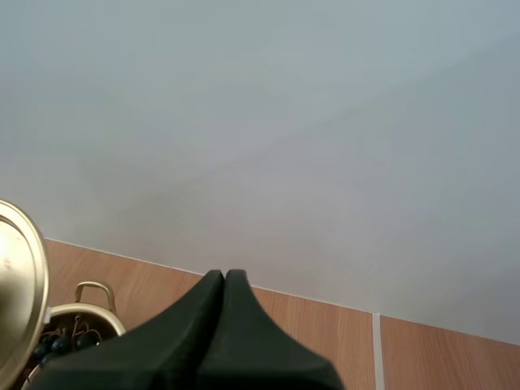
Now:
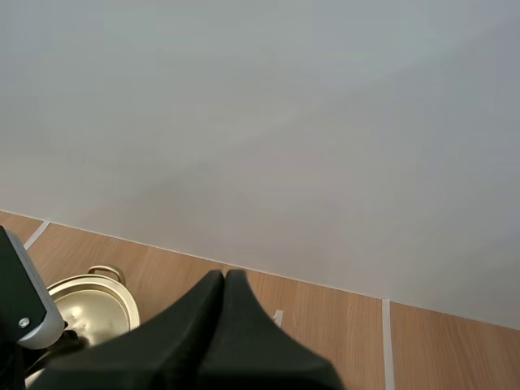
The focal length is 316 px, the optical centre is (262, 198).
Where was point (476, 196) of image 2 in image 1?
[460, 210]
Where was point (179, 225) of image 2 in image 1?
[170, 239]
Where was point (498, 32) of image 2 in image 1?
[474, 58]
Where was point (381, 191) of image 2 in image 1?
[369, 206]
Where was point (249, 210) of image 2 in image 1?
[239, 225]
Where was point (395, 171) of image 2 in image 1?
[382, 186]
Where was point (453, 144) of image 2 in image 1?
[437, 161]
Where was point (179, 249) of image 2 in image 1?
[170, 263]
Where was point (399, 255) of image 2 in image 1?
[388, 269]
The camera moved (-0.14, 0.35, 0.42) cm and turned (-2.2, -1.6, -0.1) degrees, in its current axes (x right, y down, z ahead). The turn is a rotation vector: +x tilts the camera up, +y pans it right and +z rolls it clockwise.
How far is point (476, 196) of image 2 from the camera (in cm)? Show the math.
Same point in image 1: (460, 210)
Lens distortion: small
Corrected for the turn = (460, 210) rotated by (2.2, 1.6, 0.1) degrees = (472, 198)
Parallax in x = 472 - 476 = -4 px, too small to triangulate
Depth: about 33.3 cm
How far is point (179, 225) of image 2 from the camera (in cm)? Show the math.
Same point in image 1: (170, 239)
Lens distortion: small
Corrected for the turn = (170, 239) rotated by (2.2, 1.6, 0.1) degrees = (180, 226)
Parallax in x = 180 - 179 = 1 px, too small to triangulate
Depth: about 49.3 cm
